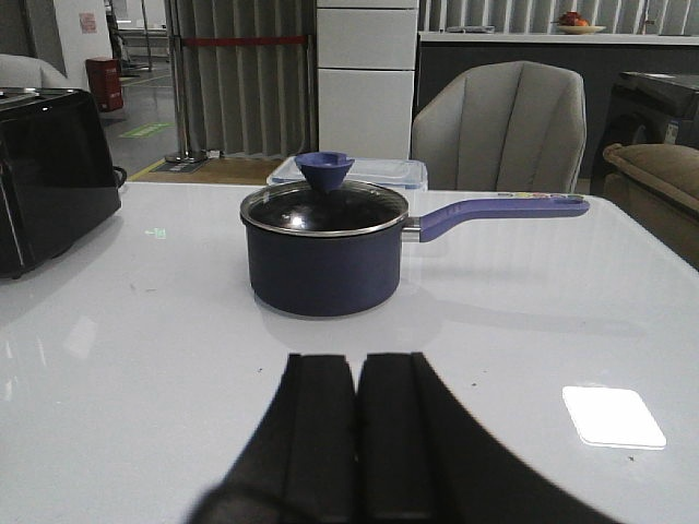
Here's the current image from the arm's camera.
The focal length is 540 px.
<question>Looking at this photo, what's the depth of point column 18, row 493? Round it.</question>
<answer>0.33 m from the camera.</answer>
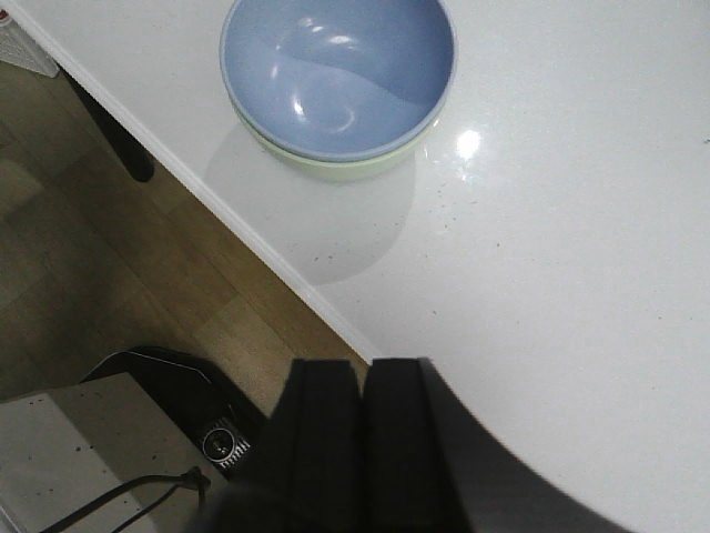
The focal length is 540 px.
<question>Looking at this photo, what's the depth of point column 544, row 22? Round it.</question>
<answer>0.41 m from the camera.</answer>
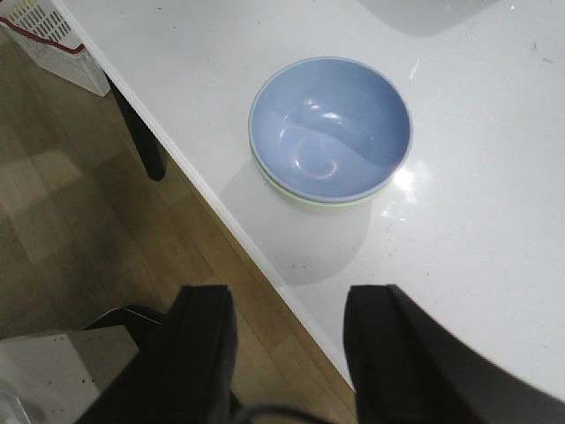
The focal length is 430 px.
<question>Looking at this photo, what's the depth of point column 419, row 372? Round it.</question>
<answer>0.08 m from the camera.</answer>
